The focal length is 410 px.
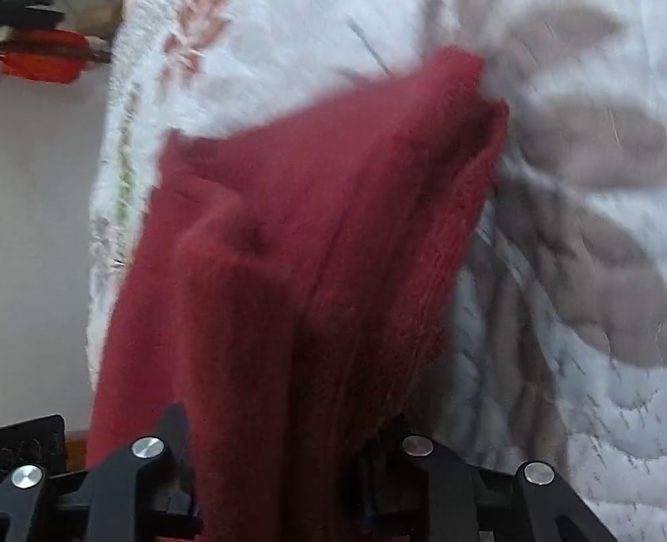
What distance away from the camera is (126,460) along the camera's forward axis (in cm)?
7.0

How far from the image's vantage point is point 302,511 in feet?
0.258

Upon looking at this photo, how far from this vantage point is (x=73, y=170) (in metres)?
1.762

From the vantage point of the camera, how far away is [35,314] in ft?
5.306

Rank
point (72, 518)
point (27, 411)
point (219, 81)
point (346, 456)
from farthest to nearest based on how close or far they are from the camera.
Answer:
point (27, 411) > point (219, 81) > point (346, 456) > point (72, 518)

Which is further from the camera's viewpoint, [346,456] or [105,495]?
[346,456]

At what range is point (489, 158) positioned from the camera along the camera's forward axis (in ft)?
0.321

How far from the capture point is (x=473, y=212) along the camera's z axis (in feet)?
0.317

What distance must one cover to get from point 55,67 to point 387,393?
224.2 centimetres

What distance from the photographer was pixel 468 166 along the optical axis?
99mm

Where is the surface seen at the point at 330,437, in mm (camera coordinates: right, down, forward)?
(0, 36, 83)

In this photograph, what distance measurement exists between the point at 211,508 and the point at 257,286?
47 millimetres

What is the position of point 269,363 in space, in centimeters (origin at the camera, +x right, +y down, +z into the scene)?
(-1.2, 1.8, 7.6)

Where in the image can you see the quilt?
(615, 411)

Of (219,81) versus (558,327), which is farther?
(219,81)

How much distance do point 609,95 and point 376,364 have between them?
8.6 cm

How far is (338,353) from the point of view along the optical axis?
87 millimetres

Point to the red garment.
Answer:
[308, 277]

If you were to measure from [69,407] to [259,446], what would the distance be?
2.239 m
